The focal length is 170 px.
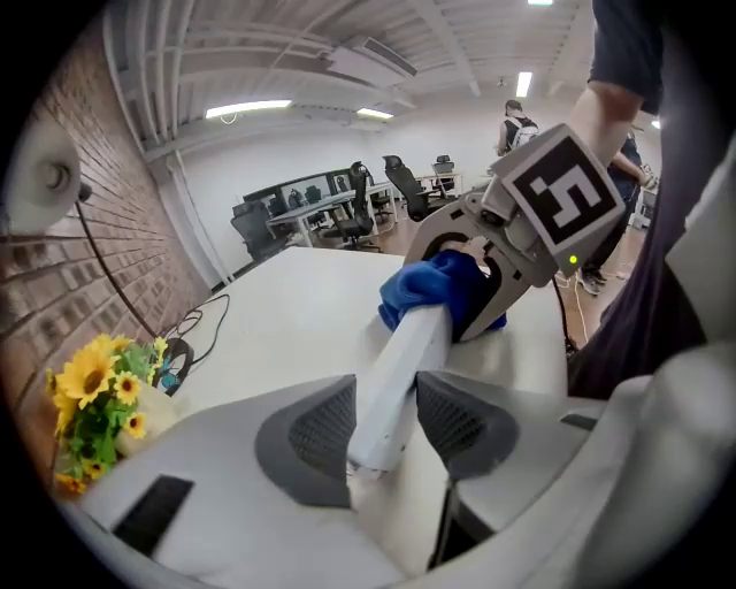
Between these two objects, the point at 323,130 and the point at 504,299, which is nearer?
the point at 504,299

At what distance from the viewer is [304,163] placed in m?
3.220

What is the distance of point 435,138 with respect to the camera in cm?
346.0

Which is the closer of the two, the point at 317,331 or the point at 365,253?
the point at 317,331

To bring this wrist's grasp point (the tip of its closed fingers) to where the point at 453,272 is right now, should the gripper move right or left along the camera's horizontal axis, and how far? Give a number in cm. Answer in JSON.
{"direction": "right", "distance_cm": 5.4}

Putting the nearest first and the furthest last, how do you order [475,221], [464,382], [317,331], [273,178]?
[464,382] → [475,221] → [317,331] → [273,178]

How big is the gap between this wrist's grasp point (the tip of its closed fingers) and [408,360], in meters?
0.011

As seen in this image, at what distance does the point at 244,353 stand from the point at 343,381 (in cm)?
23.3

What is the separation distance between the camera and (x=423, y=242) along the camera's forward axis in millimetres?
160

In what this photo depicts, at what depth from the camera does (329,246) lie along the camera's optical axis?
9.217ft

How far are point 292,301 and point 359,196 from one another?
182.4 centimetres

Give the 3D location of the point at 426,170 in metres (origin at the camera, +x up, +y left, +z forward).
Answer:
(3.064, -1.123, 3.972)

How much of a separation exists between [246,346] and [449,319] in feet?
0.974

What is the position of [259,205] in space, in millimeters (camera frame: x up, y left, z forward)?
(1318, 1965, 2270)

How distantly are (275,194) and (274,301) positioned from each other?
391.1cm

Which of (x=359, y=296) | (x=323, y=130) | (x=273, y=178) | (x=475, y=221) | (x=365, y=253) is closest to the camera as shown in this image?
(x=475, y=221)

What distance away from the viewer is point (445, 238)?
15.3cm

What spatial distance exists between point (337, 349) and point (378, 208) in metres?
3.763

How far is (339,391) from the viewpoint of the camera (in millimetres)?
82

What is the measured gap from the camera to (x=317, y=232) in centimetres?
328.2

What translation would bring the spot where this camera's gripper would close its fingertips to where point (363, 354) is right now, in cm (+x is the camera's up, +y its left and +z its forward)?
(-2.3, 2.9, 8.0)

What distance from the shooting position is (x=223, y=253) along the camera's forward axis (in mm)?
2435

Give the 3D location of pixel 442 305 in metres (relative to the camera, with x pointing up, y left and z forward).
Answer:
(-0.015, -0.050, 0.142)

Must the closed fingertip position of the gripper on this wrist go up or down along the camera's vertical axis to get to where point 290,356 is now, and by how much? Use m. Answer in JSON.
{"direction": "down", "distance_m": 0.036}

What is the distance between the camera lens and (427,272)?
0.473ft

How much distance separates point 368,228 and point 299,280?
171.9 cm
